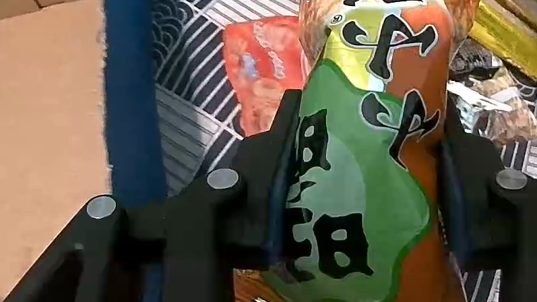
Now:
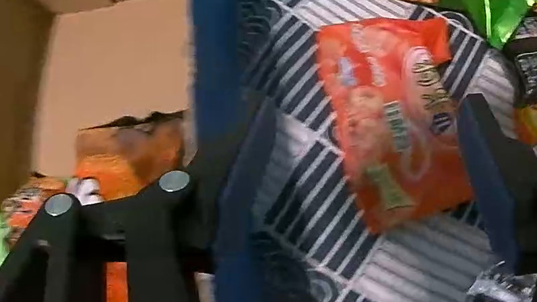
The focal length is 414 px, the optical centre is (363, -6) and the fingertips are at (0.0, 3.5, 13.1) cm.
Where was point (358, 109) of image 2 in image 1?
[260, 100]
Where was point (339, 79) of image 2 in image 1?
[242, 73]
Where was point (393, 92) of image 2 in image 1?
[292, 83]
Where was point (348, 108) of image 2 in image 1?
[251, 99]
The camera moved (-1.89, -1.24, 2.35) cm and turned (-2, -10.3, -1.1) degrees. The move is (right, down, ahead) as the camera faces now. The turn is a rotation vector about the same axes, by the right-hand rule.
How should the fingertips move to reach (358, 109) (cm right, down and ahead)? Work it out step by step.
Same point in image 1: (260, 100)
Lens distortion: small
Corrected for the turn = (260, 100) rotated by (2, 10.3, 1.1) degrees = (335, 81)
Disparity in y = 81 - 109 = -28 px
Pixels from centre = 81 - (-6) = 87 px
Depth = (focal length * move down - pixels from centre * move ahead) / disparity = (414 * (-1.24) - 87 * 2.35) / (-28) = (-513.36 - 204.45) / (-28) = -717.81 / (-28) = 25.6 cm
Right of the camera: about -0.3 cm
Down from the camera: about 7.3 cm
From the fingertips = (right, down, depth) - fingertips = (-0.3, 7.3, 25.6) - (0.0, 3.5, 13.1) = (-0.3, 3.8, 12.5) cm
Between the fingers? no
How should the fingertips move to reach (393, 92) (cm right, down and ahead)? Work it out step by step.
Same point in image 1: (292, 83)
Lens distortion: too large to triangulate
Estimated depth: about 26.9 cm
Right of the camera = (x - centre x) * depth / focal length = (393 - 363) * 26.9 / 414 = 1.9 cm
Down from the camera = (y - centre y) * depth / focal length = (92 - (-6)) * 26.9 / 414 = 6.4 cm
From the fingertips = (right, down, depth) - fingertips = (1.9, 6.4, 26.9) - (0.0, 3.5, 13.1) = (1.9, 2.9, 13.8) cm
Between the fingers? no
